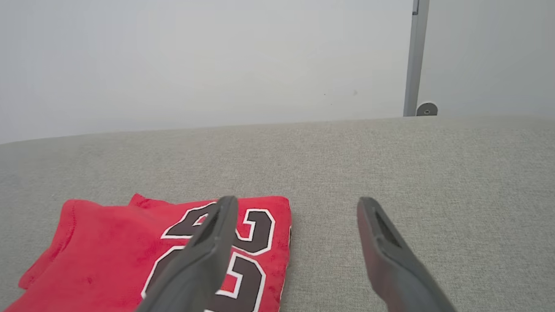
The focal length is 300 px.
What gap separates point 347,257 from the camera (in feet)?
0.757

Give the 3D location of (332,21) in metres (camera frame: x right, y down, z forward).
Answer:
(0.101, -0.245, 0.562)

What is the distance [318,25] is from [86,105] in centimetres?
60.1

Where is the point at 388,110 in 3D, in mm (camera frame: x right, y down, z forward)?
(234, -97, 632)

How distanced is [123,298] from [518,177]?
0.356 m

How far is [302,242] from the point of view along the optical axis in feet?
0.818

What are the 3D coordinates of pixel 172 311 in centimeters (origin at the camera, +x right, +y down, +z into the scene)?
(-2.3, 3.4, 6.5)

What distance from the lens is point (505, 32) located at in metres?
0.542

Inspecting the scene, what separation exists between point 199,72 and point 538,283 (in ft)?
2.147

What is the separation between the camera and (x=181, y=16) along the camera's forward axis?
61.6cm

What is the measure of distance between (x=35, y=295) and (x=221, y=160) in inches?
8.49

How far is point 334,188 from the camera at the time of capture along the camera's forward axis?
0.983 ft

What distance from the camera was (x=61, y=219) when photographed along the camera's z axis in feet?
0.957

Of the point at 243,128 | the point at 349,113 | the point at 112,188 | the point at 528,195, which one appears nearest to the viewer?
the point at 528,195

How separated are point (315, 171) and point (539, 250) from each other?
0.206 meters

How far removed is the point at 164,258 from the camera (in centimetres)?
21.0

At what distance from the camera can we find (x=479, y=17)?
0.537m

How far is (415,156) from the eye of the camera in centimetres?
32.7

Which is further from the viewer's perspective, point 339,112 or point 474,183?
point 339,112

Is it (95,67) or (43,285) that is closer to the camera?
(43,285)

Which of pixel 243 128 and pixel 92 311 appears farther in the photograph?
pixel 243 128

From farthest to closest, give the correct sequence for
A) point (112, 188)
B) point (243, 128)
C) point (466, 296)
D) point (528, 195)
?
point (243, 128) → point (112, 188) → point (528, 195) → point (466, 296)

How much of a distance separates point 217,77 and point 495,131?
527 millimetres
